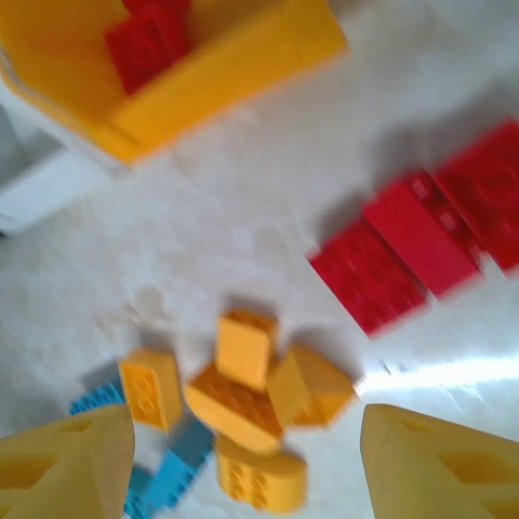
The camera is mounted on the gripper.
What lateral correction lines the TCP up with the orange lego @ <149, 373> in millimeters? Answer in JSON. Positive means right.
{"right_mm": -62}
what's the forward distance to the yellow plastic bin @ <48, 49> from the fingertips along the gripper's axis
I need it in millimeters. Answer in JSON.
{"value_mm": 139}
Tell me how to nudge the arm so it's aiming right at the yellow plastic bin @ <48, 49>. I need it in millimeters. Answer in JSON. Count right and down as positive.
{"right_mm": -86, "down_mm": -77}
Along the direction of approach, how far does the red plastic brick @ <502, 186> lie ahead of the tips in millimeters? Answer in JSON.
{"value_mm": 79}
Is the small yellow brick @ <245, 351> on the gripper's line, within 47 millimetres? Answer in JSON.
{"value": false}
